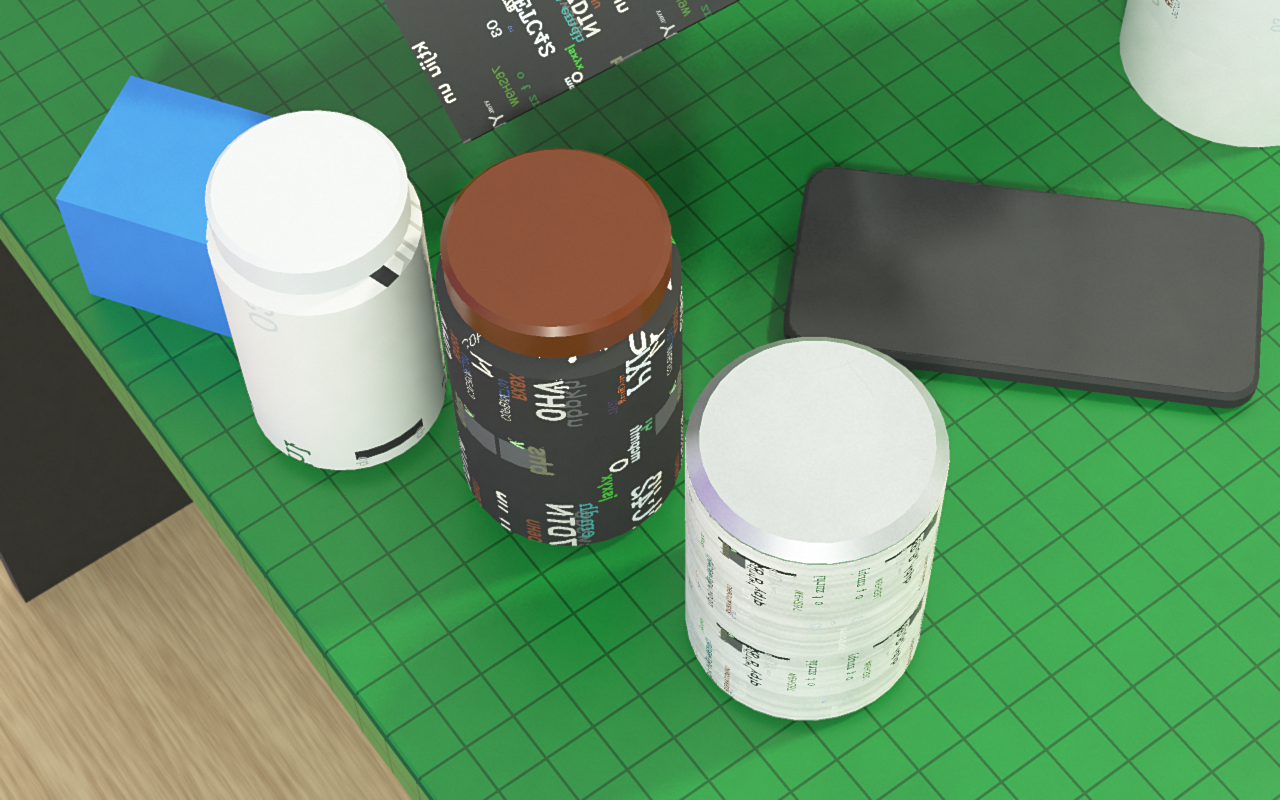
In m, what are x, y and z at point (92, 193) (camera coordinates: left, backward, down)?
(0.179, -0.812, -0.067)

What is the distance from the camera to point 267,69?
0.908 metres

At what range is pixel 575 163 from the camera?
0.727 meters

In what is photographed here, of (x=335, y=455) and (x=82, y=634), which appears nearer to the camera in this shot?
(x=335, y=455)

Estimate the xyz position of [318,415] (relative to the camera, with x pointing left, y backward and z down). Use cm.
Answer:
(10.1, -78.3, 0.5)

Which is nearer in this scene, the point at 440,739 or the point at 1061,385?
the point at 440,739

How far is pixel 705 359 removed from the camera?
83.8cm

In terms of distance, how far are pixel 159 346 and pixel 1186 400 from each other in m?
0.345

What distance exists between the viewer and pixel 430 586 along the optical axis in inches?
31.28

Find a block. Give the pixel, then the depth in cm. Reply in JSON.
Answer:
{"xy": [152, 201], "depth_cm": 80.9}

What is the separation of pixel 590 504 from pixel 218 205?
147mm

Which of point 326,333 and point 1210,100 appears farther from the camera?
point 1210,100

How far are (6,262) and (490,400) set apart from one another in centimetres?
81.3

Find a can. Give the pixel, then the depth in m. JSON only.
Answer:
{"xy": [811, 525], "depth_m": 0.678}

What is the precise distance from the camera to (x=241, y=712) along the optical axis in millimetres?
1696

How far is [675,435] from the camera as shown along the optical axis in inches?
30.77

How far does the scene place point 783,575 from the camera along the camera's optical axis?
0.685m

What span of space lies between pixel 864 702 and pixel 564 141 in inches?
9.60

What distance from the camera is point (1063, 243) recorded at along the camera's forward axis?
0.851 m
